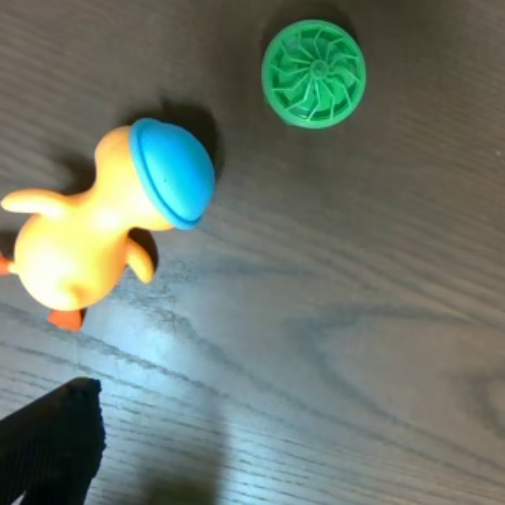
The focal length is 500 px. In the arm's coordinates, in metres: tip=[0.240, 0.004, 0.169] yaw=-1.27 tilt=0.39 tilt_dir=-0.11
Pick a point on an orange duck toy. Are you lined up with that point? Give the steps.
Orange duck toy: pixel (150, 193)
Spot straight below the gripper: (246, 259)
Error right in the image ≈ -0.043 m
Error up in the image ≈ 0.037 m
Image right, in the arm's axes = (cos(yaw), sin(yaw)) = (cos(-1.27), sin(-1.27)) = (0.296, -0.955)
Image up, in the arm's axes = (-sin(yaw), cos(yaw)) = (0.955, 0.296)
Move = error right × image right + error up × image up = -0.043 × (0.296, -0.955) + 0.037 × (0.955, 0.296) = (0.023, 0.052) m
Goal = tip + move = (0.240, 0.004) + (0.023, 0.052) = (0.263, 0.056) m
Distance to move = √(0.023² + 0.052²) = 0.057 m
Lined up (within 0.02 m)? 0.057 ≥ 0.02, so no
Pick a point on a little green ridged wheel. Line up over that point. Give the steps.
Little green ridged wheel: pixel (314, 71)
Spot straight below the gripper: (246, 259)
Error right in the image ≈ 0.032 m
Error up in the image ≈ 0.096 m
Image right, in the arm's axes = (cos(yaw), sin(yaw)) = (cos(-1.27), sin(-1.27)) = (0.296, -0.955)
Image up, in the arm's axes = (-sin(yaw), cos(yaw)) = (0.955, 0.296)
Move = error right × image right + error up × image up = 0.032 × (0.296, -0.955) + 0.096 × (0.955, 0.296) = (0.101, -0.002) m
Goal = tip + move = (0.240, 0.004) + (0.101, -0.002) = (0.341, 0.002) m
Distance to move = √(0.101² + (-0.002)²) = 0.101 m
Lined up already (within 0.02 m)? 0.101 ≥ 0.02, so no
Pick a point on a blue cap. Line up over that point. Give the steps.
Blue cap: pixel (170, 158)
Spot straight below the gripper: (246, 259)
Error right in the image ≈ -0.034 m
Error up in the image ≈ 0.052 m
Image right, in the arm's axes = (cos(yaw), sin(yaw)) = (cos(-1.27), sin(-1.27)) = (0.296, -0.955)
Image up, in the arm's axes = (-sin(yaw), cos(yaw)) = (0.955, 0.296)
Move = error right × image right + error up × image up = -0.034 × (0.296, -0.955) + 0.052 × (0.955, 0.296) = (0.040, 0.048) m
Goal = tip + move = (0.240, 0.004) + (0.040, 0.048) = (0.280, 0.052) m
Distance to move = √(0.040² + 0.048²) = 0.062 m
Lined up already (within 0.02 m)? 0.062 ≥ 0.02, so no
